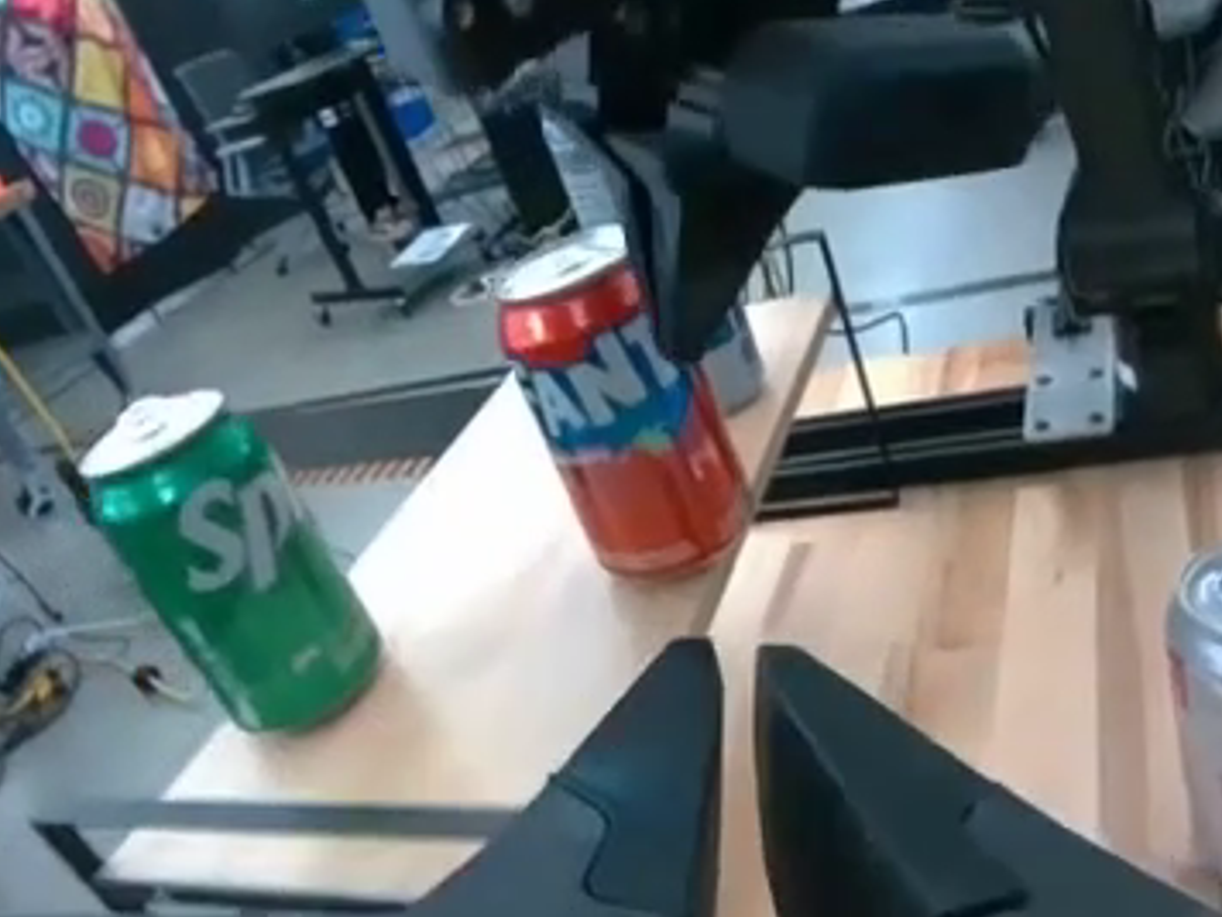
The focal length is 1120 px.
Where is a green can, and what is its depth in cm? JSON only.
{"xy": [200, 516], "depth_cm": 37.4}
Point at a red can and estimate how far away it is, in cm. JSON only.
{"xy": [629, 417], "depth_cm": 38.8}
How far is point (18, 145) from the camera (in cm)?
524.1
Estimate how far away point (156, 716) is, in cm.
249.4
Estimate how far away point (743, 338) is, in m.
0.519
